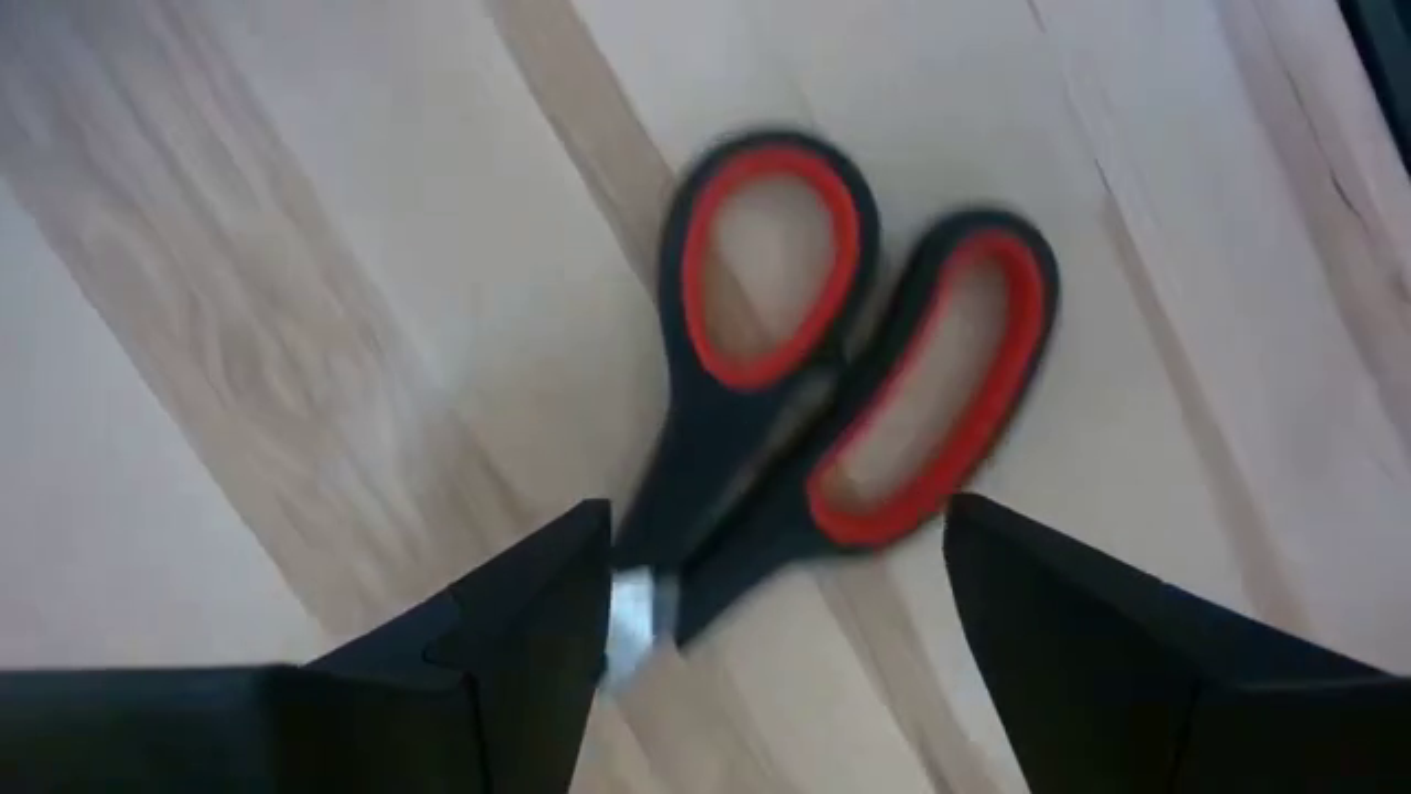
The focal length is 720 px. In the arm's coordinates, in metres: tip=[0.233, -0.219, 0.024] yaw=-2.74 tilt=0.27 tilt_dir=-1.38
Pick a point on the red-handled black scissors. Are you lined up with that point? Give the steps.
Red-handled black scissors: at (827, 378)
Going straight down, the gripper lands at: (753, 485)
Offset right in the image ≈ 0.014 m
Offset up in the image ≈ 0.021 m
Image right, in the arm's axes = (cos(yaw), sin(yaw)) = (cos(-2.74), sin(-2.74)) = (-0.920, -0.391)
Image up, in the arm's axes = (-sin(yaw), cos(yaw)) = (0.391, -0.920)
Move = offset right × image right + offset up × image up = 0.014 × (-0.920, -0.391) + 0.021 × (0.391, -0.920) = (-0.005, -0.025) m
New position = tip + move = (0.233, -0.219) + (-0.005, -0.025) = (0.228, -0.244) m
Length of the move = √((-0.005)² + (-0.025)²) = 0.025 m
Lined up (within 0.02 m)? 0.025 ≥ 0.02, so no
